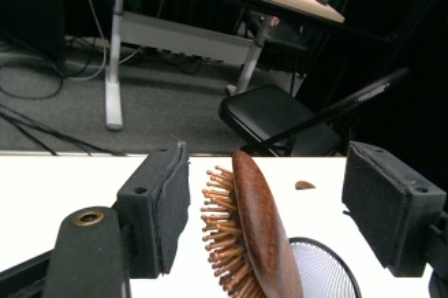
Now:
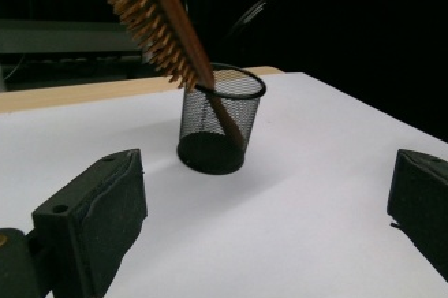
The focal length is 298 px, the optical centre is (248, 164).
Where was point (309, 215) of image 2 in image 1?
out of view
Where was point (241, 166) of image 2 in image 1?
out of view
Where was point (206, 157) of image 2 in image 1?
out of view
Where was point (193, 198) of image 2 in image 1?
out of view
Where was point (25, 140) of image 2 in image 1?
hidden
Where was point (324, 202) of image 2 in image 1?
out of view
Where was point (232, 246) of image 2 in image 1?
out of view
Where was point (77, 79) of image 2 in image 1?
[178, 75]
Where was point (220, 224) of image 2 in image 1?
out of view
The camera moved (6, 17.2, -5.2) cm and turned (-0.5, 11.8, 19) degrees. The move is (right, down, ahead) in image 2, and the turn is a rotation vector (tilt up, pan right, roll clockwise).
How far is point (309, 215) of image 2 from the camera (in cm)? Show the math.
In image 1: out of view, so can't triangulate
Depth by eye ~ 31.6 cm
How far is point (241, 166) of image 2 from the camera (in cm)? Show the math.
In image 1: out of view, so can't triangulate
Depth by eye ~ 35.6 cm
